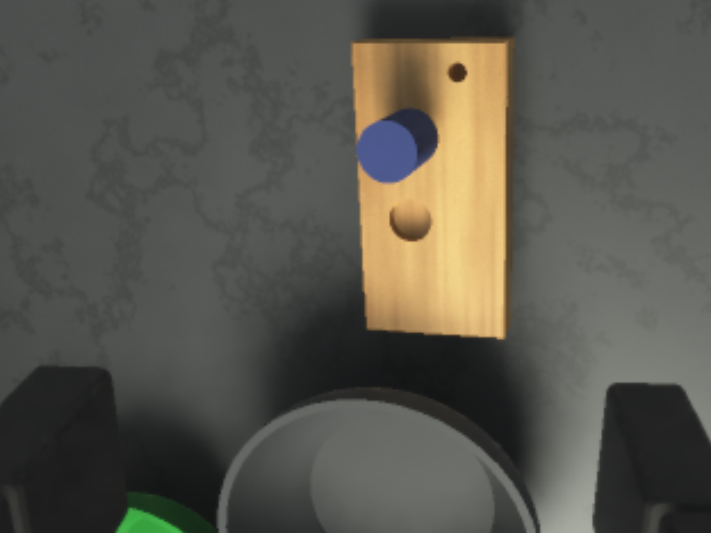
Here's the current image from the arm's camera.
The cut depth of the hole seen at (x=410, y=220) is 0.5cm.
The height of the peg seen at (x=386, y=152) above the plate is 2.5cm.
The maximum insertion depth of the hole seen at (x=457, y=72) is 0.7cm.
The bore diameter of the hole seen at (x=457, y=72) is 0.5cm.
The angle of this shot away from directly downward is 24 deg.
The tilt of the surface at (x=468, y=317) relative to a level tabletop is 0 deg.
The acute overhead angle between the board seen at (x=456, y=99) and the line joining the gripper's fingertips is 87 deg.
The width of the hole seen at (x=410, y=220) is 1.3cm.
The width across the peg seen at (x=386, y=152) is 1.6cm.
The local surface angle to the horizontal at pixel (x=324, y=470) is 2 deg.
